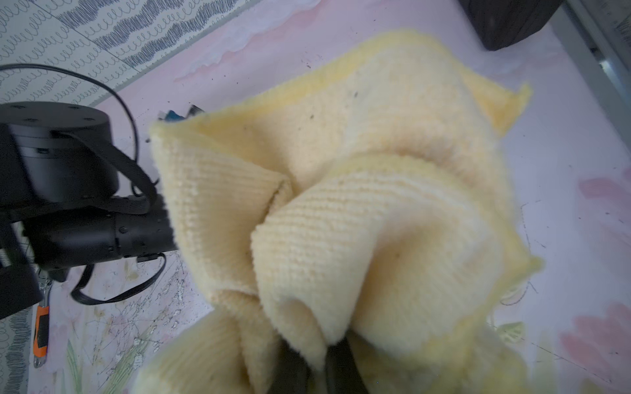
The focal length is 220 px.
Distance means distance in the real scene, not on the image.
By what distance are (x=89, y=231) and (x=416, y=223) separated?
23.3 centimetres

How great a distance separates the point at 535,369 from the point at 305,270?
0.336 meters

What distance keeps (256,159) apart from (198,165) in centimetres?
2.5

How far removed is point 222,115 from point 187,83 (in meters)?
0.510

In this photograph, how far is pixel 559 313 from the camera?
23.8 centimetres

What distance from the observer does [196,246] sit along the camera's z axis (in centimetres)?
6.6

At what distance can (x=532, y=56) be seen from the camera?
286 millimetres

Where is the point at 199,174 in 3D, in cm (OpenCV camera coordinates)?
(-3.2, -0.6, 6.2)

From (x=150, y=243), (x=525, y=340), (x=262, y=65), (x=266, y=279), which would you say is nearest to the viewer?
(x=266, y=279)

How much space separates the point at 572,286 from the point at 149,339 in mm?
618

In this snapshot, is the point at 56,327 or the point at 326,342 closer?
the point at 326,342

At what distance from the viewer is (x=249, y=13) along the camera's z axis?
0.457 m

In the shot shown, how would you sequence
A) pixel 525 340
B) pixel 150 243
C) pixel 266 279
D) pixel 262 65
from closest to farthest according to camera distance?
pixel 266 279
pixel 150 243
pixel 525 340
pixel 262 65

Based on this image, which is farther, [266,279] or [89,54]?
[89,54]

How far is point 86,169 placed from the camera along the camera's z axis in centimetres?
15.4

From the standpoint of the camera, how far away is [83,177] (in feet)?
0.507

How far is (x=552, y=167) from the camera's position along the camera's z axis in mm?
260

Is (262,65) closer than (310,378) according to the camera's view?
No

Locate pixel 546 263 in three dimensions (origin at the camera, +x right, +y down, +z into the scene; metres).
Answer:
(0.264, 0.072, 0.248)

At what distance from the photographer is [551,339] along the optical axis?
237 mm

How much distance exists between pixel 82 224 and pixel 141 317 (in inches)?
13.51

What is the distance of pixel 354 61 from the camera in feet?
0.221

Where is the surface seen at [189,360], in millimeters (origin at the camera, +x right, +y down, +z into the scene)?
(-37, 46, 66)
